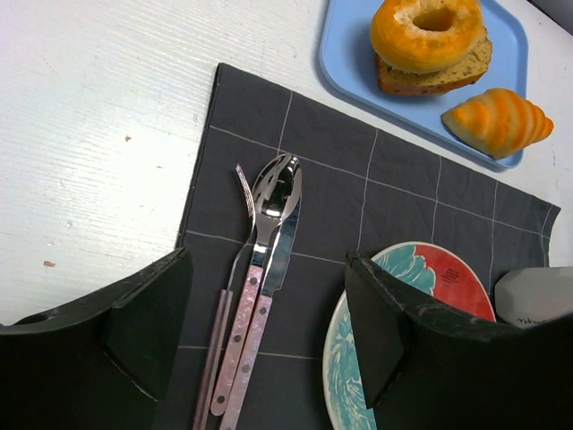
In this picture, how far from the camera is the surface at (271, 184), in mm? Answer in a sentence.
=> The range from the camera to the surface at (271, 184) is 284 mm.
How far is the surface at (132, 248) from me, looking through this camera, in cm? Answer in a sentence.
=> Along the camera's viewing axis, the surface at (132, 248) is 25.6 cm out.
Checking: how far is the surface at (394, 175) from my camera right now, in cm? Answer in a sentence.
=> In this image, the depth of the surface at (394, 175) is roughly 36.6 cm.
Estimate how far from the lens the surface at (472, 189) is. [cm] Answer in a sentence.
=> The depth of the surface at (472, 189) is 41.4 cm.
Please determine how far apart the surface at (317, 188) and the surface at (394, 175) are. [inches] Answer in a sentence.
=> As the crow flies, the surface at (317, 188) to the surface at (394, 175) is 3.8 in.
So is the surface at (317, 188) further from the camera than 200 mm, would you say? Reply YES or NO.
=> YES
